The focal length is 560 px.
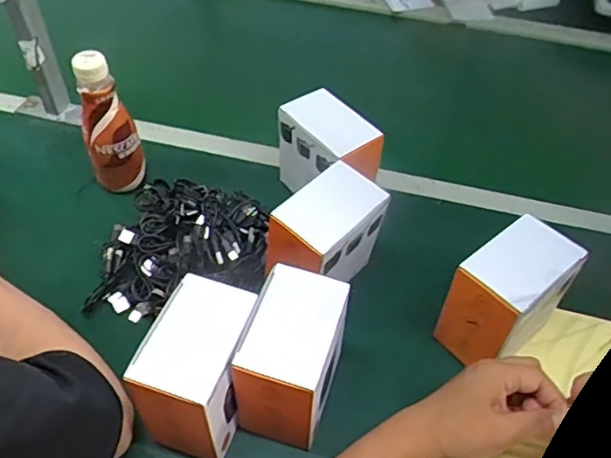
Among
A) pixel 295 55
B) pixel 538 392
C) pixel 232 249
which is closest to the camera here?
pixel 538 392

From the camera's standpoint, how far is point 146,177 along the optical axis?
0.69 metres

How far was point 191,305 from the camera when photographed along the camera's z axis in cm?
44.1

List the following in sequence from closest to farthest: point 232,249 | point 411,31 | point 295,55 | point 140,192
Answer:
point 232,249, point 140,192, point 411,31, point 295,55

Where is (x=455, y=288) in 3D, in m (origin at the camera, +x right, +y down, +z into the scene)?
(0.128, 0.051, 0.481)

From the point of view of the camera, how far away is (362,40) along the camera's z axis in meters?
1.08

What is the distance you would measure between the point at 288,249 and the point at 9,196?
0.37 metres

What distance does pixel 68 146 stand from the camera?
2.329 ft

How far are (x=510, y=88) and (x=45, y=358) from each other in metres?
0.96

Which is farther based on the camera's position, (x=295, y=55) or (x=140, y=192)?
(x=295, y=55)

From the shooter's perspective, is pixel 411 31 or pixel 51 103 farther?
pixel 411 31

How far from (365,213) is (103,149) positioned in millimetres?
300

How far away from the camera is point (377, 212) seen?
518 millimetres

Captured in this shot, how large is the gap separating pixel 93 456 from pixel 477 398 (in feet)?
0.97

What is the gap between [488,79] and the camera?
3.436 feet

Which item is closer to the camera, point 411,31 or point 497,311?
point 497,311

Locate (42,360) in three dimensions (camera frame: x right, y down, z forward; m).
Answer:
(-0.197, 0.098, 0.423)

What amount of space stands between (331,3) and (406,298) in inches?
26.13

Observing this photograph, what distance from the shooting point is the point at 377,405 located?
49.8cm

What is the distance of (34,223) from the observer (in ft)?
2.10

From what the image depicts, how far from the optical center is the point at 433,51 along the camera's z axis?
1037 millimetres

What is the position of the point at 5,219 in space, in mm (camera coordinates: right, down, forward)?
(-342, -10, 644)

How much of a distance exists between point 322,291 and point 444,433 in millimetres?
140
